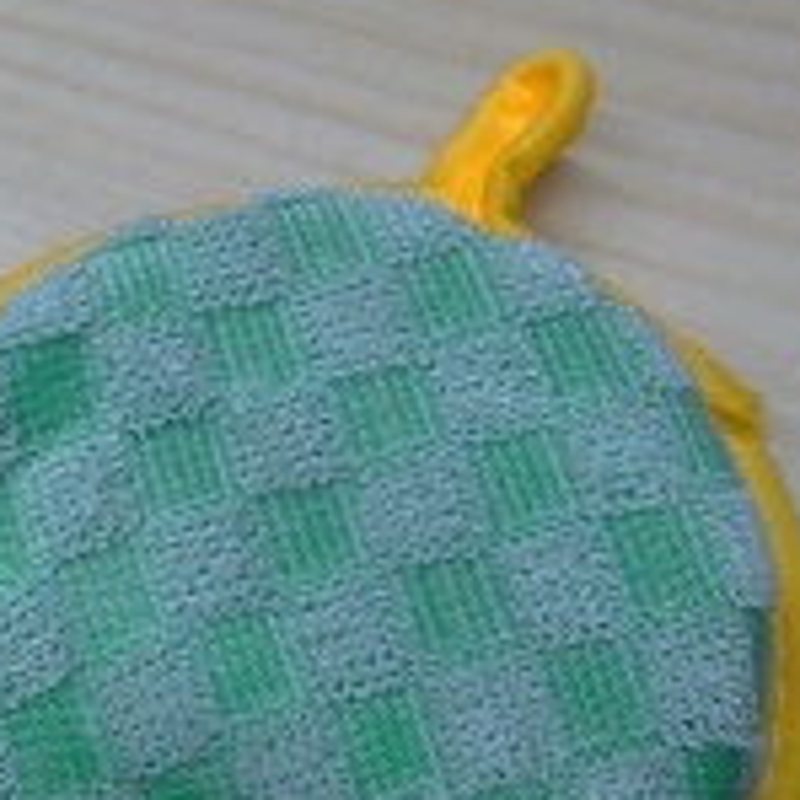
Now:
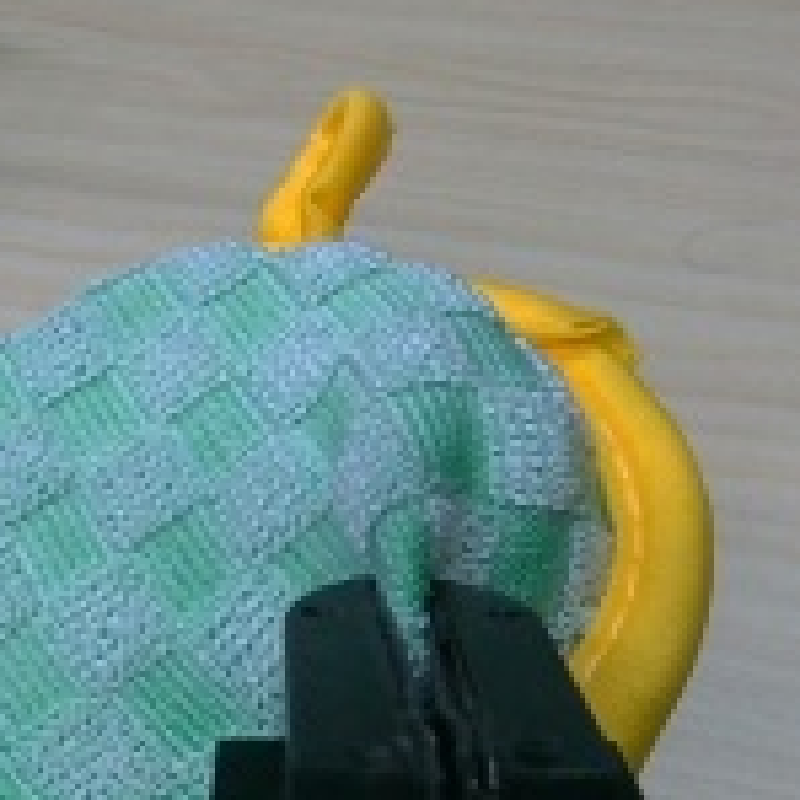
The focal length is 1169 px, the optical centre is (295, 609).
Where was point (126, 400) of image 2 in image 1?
moved
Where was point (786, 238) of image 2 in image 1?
out of view
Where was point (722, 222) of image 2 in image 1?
out of view
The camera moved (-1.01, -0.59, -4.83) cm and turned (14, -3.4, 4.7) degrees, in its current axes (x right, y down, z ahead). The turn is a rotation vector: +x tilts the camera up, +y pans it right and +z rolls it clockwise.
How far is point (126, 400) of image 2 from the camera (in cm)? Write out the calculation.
In image 1: it moved, so can't triangulate
Depth: about 14.0 cm
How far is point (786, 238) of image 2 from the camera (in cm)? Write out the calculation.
In image 1: out of view, so can't triangulate
Depth: about 25.0 cm
